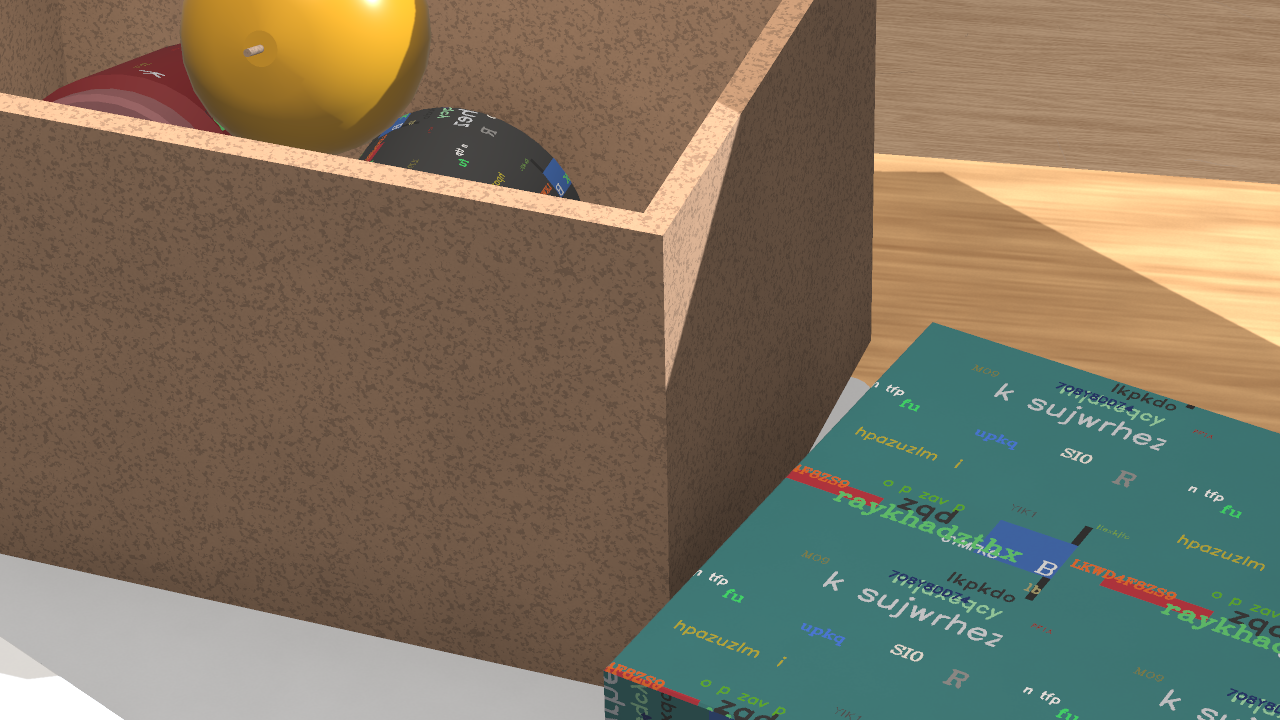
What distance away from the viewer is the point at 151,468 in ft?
4.443

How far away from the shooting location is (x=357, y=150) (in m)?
1.505

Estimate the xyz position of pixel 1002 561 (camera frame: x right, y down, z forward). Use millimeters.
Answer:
(107, 60, 1301)

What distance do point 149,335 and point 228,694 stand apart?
113mm

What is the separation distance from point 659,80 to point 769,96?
0.138 metres

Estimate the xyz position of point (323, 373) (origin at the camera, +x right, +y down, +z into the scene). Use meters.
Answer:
(-0.094, 0.004, 1.308)

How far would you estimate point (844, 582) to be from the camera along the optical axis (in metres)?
1.294

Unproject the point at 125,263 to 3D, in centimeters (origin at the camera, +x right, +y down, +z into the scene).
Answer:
(-15.3, -2.9, 131.1)

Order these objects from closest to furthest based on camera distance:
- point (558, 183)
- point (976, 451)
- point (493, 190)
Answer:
point (493, 190) → point (976, 451) → point (558, 183)

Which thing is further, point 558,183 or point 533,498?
point 558,183

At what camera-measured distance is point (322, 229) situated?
50.26 inches

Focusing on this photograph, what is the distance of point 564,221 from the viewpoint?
1.244 m

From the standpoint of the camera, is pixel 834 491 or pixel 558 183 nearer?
pixel 834 491

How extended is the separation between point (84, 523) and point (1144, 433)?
1.085ft

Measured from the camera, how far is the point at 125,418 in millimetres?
1346

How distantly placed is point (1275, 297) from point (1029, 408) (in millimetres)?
173

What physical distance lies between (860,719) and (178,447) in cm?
23.9

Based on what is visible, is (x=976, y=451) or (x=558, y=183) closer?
(x=976, y=451)

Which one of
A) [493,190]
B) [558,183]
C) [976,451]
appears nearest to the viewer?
[493,190]

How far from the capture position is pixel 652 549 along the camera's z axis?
4.269ft

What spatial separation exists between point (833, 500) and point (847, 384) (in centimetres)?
14.3

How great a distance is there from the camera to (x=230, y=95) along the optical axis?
135.4 centimetres

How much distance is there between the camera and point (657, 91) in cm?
144.7
